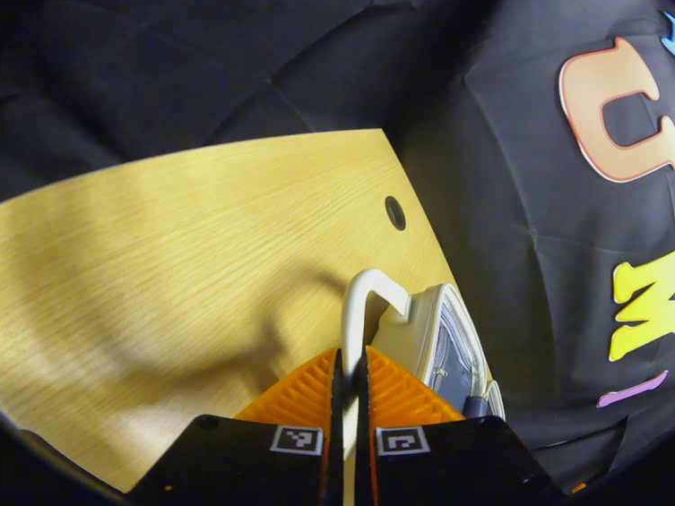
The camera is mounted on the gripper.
Camera-to-table at x=144, y=245 range?
1. 6 cm
2. 11 cm
3. 20 cm
=> 2. 11 cm
So is the suitcase at x=427, y=335 further from the camera than 10 cm, would you say?
1. No
2. Yes
=> 2. Yes
How far from the camera would you say point x=535, y=390 is?
1. 57 cm
2. 107 cm
=> 1. 57 cm
Which of point x=151, y=320 and point x=451, y=106 is at the greater distance from the camera?
1. point x=151, y=320
2. point x=451, y=106
=> 2. point x=451, y=106
Estimate how far from the lens point x=405, y=62 is.
1. 36 cm
2. 58 cm
3. 151 cm
4. 94 cm
=> 1. 36 cm
